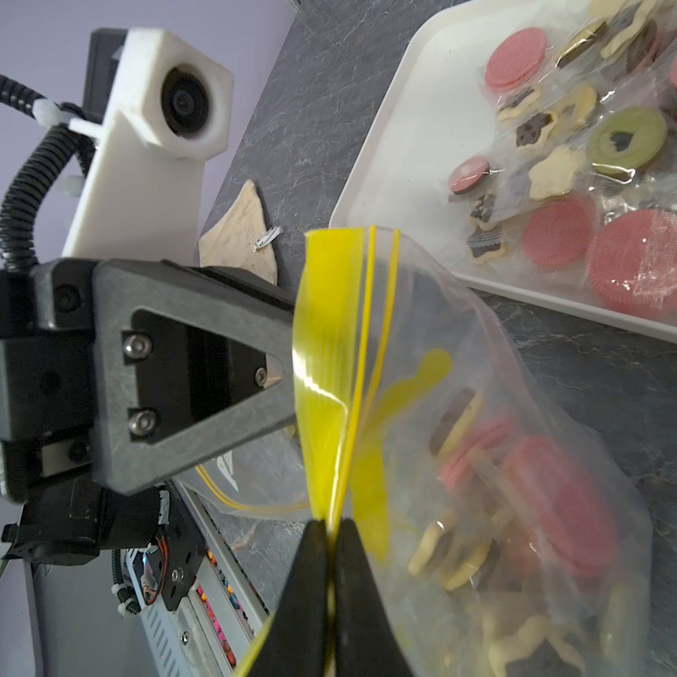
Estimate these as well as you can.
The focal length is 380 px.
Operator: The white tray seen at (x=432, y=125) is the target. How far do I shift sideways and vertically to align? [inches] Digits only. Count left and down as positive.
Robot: [-3.7, -3.5]
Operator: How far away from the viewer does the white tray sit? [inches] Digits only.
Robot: 13.3
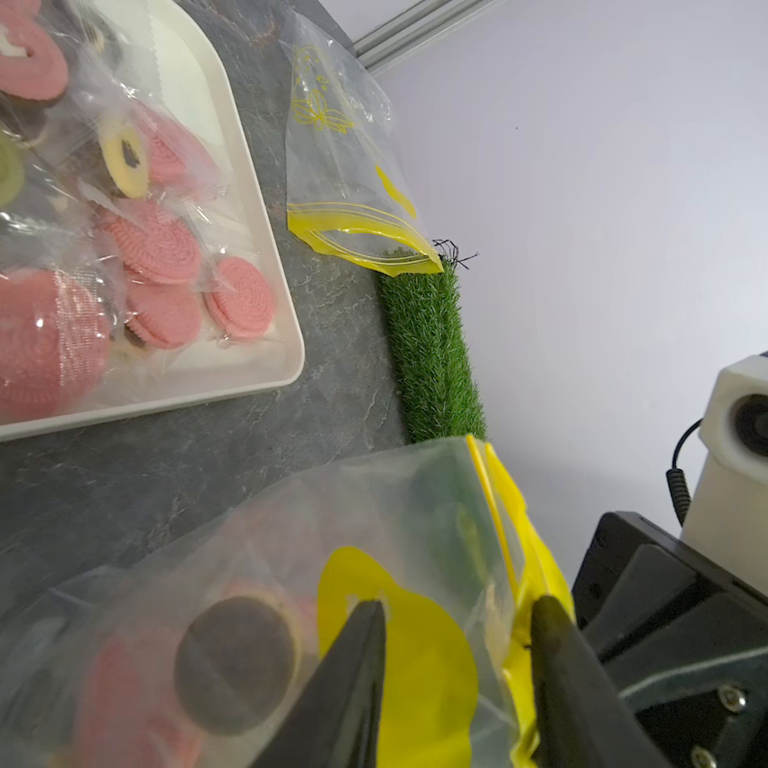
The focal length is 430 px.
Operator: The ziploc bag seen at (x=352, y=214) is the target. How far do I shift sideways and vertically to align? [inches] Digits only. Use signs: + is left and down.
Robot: [+3.2, -1.6]
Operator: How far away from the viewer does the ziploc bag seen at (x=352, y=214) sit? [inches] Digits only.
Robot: 14.4
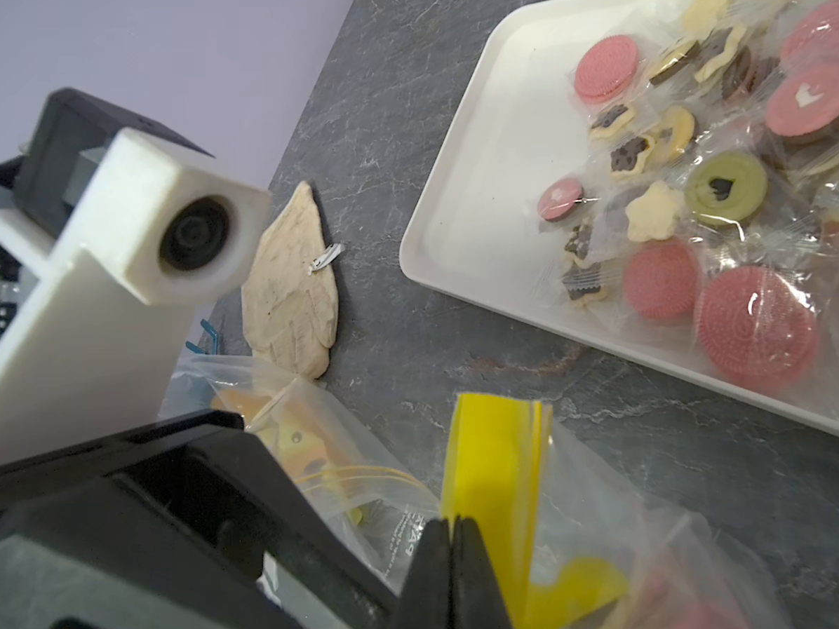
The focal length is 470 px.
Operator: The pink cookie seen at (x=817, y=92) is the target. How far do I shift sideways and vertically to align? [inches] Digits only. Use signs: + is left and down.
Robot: [-5.9, -2.6]
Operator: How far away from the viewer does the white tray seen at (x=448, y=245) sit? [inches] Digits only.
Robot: 14.4
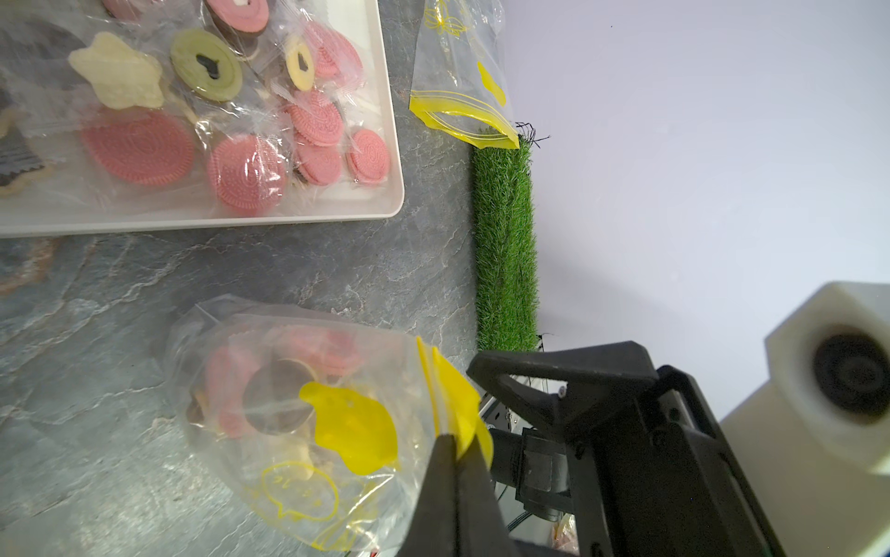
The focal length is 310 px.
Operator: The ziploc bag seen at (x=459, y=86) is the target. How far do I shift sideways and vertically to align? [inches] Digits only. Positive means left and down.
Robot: [-0.5, -4.2]
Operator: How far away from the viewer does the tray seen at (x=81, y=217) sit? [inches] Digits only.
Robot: 6.1
